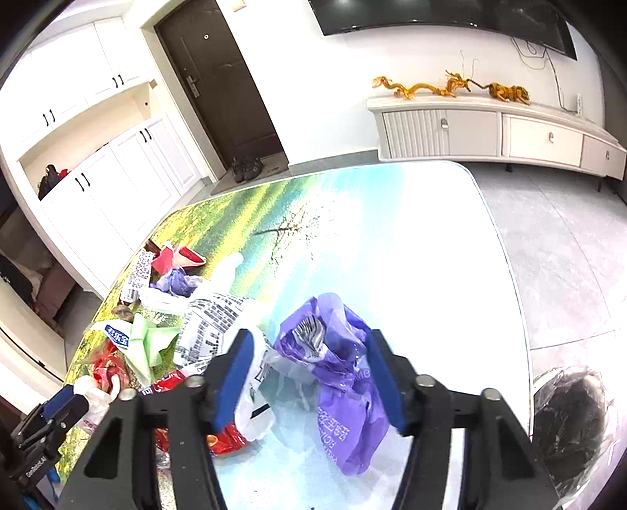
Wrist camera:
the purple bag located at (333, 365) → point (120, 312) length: 0.291 meters
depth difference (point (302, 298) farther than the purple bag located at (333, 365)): 0.078 meters
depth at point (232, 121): 1.827 meters
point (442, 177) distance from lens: 0.233 meters
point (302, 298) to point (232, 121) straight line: 2.282 meters
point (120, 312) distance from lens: 0.240 meters
